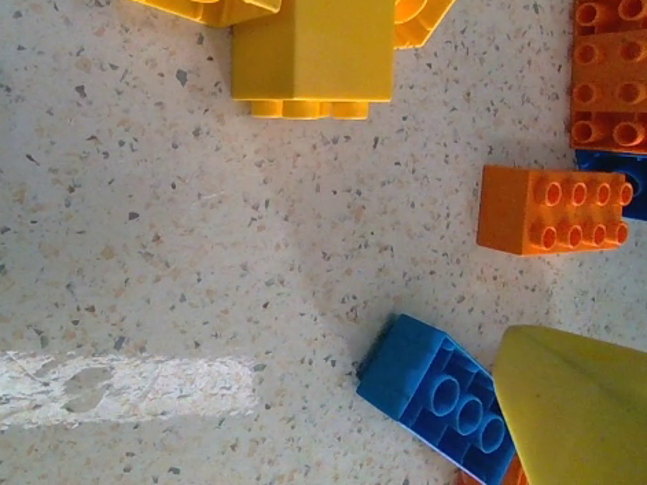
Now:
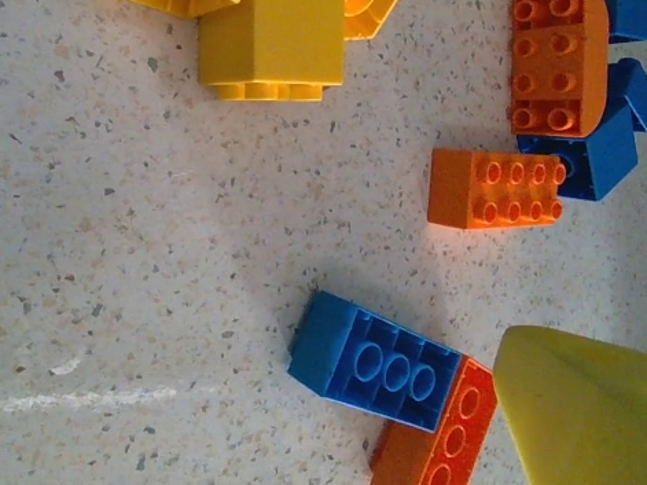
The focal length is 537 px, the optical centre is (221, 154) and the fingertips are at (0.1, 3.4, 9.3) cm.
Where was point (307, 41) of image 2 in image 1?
[352, 54]
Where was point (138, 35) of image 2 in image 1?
[166, 45]
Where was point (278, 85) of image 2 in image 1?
[320, 103]
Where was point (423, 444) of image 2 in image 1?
out of view
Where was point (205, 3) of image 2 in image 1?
[240, 11]
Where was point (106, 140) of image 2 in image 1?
[130, 161]
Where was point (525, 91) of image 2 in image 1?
[587, 102]
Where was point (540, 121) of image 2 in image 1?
[604, 135]
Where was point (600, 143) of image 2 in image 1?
out of view
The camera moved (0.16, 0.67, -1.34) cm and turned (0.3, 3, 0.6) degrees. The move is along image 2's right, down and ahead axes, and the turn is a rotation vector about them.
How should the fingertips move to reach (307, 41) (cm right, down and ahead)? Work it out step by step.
Match in image 1: (352, 54)
Lens distortion: small
With the camera's turn undone = (352, 54) rotated by (-0.3, -3, -0.6) degrees = (321, 57)
Parallax in y = 57 - 41 = 16 px
Pixels from centre = 57 - 154 = -97 px
Depth = (focal length · move down - pixels from centre · move ahead) / parallax = (537 · 0.67 - (-97) · (-1.34)) / 16 = (359.79 - 129.98) / 16 = 229.81 / 16 = 14.4 cm
Right of the camera = (x - centre x) · depth / focal length = (307 - 221) · 14.4 / 537 = 2.3 cm
Down from the camera = (y - centre y) · depth / focal length = (41 - 154) · 14.4 / 537 = -3.0 cm
Offset = (right, down, depth) - fingertips = (2.3, -3.0, 14.4) - (0.1, 3.4, 9.3) = (2.2, -6.4, 5.1) cm
Between the fingers? no
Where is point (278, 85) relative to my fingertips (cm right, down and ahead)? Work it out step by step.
Match in image 1: (320, 103)
Lens distortion: small
With the camera's turn undone = (320, 103) rotated by (-0.3, -3, -0.6) degrees = (291, 105)
Parallax in y = 105 - 85 = 20 px
Pixels from centre = 105 - 154 = -49 px
Depth = (focal length · move down - pixels from centre · move ahead) / parallax = (537 · 0.67 - (-49) · (-1.34)) / 20 = (359.79 - 65.66) / 20 = 294.13 / 20 = 14.7 cm
Right of the camera = (x - centre x) · depth / focal length = (278 - 221) · 14.7 / 537 = 1.6 cm
Down from the camera = (y - centre y) · depth / focal length = (85 - 154) · 14.7 / 537 = -1.9 cm
Offset = (right, down, depth) - fingertips = (1.6, -1.9, 14.7) - (0.1, 3.4, 9.3) = (1.5, -5.3, 5.4) cm
Between the fingers? no
